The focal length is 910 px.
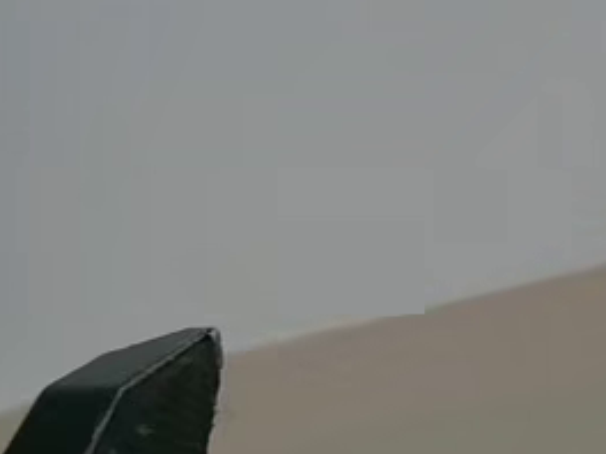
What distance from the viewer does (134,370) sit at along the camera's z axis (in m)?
0.082

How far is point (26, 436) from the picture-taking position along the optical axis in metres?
0.073

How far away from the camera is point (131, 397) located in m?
0.078

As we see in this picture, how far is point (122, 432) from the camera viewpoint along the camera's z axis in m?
0.075
